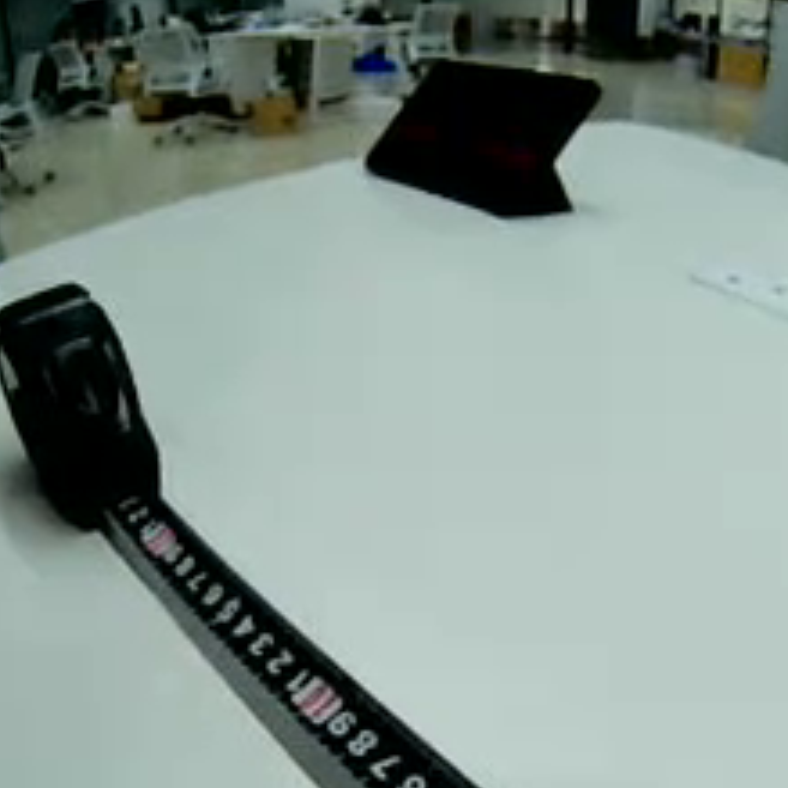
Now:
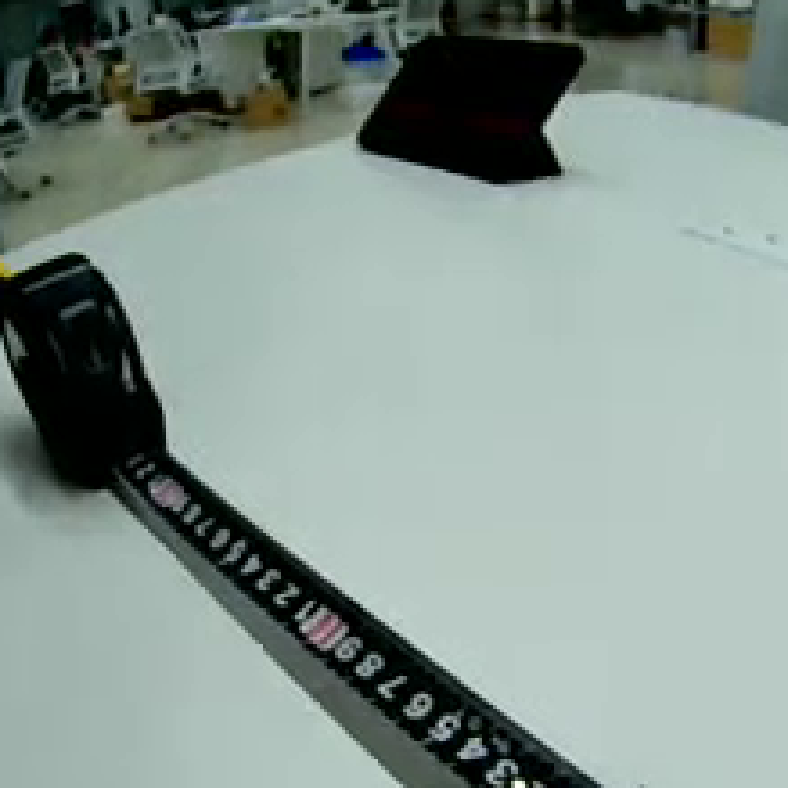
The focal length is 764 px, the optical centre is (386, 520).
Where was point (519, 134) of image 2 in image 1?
[530, 167]
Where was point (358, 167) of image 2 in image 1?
[363, 191]
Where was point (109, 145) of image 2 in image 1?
[115, 144]
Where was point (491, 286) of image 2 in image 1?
[496, 329]
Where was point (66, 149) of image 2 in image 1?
[72, 145]
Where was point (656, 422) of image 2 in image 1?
[659, 487]
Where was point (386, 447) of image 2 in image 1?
[385, 503]
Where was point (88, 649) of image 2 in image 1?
[75, 703]
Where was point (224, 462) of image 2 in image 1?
[219, 509]
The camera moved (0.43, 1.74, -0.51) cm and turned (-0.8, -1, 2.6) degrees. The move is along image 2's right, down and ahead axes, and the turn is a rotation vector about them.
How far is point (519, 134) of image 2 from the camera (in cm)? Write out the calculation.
Same point in image 1: (530, 167)
Lens distortion: too large to triangulate
Depth: about 57.2 cm
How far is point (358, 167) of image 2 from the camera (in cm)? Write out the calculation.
Same point in image 1: (363, 191)
Lens distortion: too large to triangulate
Depth: about 60.9 cm
